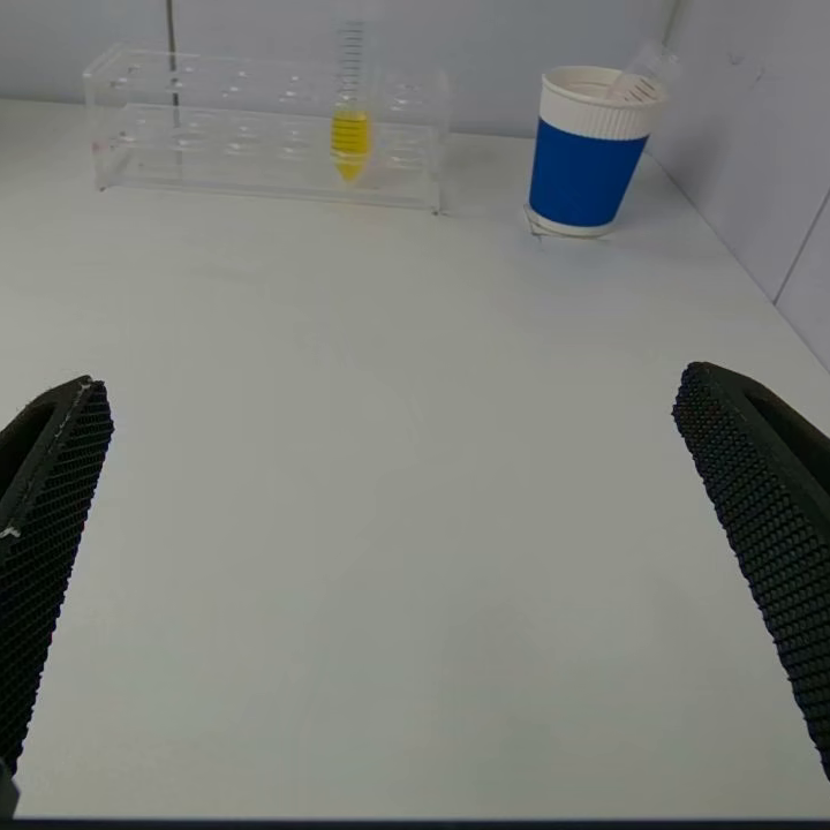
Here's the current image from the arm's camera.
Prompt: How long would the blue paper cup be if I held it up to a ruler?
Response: Probably 110 mm.

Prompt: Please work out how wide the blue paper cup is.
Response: 62 mm

